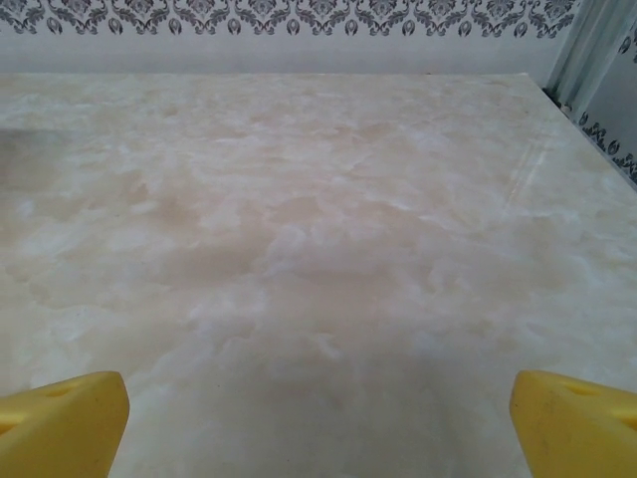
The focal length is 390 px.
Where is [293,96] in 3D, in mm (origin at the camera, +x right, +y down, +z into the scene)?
(-25, -144, 382)

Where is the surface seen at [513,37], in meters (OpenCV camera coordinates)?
(0.207, -0.219, 0.412)

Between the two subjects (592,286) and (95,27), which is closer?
(592,286)

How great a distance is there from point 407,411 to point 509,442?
44 mm

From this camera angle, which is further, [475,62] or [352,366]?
[475,62]

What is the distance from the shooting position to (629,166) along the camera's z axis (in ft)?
1.233

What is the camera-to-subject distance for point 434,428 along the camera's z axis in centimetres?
17.2

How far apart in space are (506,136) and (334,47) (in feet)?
0.655

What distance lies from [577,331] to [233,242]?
0.661ft

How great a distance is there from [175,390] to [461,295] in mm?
158

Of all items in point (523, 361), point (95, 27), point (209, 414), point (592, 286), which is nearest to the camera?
point (209, 414)

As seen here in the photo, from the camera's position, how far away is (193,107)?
0.364 m

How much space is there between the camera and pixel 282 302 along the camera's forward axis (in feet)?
0.708

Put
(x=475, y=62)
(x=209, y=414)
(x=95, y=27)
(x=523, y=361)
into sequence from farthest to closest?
1. (x=475, y=62)
2. (x=95, y=27)
3. (x=523, y=361)
4. (x=209, y=414)

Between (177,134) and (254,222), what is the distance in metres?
0.131

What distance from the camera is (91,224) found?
0.835ft

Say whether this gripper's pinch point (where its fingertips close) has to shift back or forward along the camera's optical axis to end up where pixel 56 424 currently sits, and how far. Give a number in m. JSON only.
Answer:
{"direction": "back", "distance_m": 0.024}

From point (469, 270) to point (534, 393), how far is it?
0.514 feet

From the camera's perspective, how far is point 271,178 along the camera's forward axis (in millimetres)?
292

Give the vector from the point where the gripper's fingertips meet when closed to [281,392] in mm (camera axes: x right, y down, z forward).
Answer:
(-18, 34, 88)

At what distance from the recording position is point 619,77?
0.383 m

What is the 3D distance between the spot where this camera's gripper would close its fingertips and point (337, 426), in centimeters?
9.1

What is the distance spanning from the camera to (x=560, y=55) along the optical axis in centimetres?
42.5

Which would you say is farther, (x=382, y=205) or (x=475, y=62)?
(x=475, y=62)

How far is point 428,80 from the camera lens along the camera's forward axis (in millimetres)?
414

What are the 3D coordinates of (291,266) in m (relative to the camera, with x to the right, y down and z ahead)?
(-0.016, 0.014, 0.234)

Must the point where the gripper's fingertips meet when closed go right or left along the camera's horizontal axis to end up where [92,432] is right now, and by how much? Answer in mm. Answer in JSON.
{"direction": "left", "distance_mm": 47}
